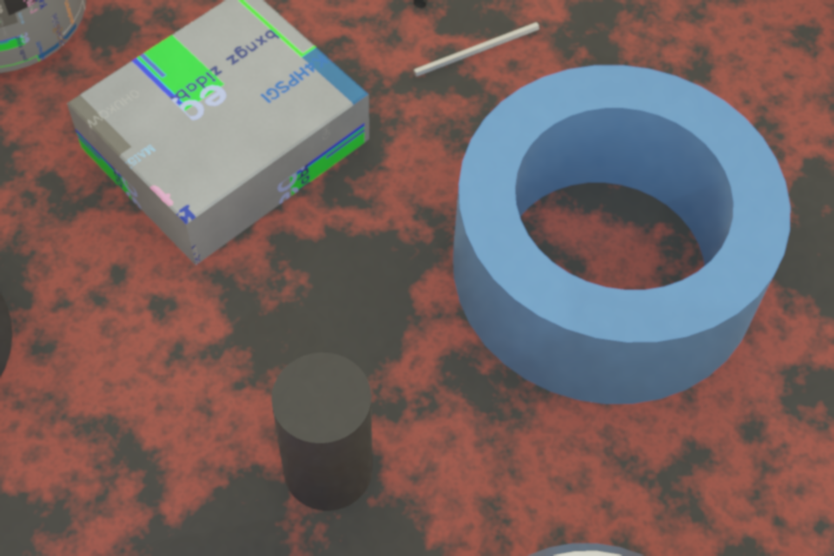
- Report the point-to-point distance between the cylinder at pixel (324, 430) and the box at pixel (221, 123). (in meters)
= 0.145
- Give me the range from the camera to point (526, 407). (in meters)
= 0.486
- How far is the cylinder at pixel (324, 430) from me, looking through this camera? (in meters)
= 0.417
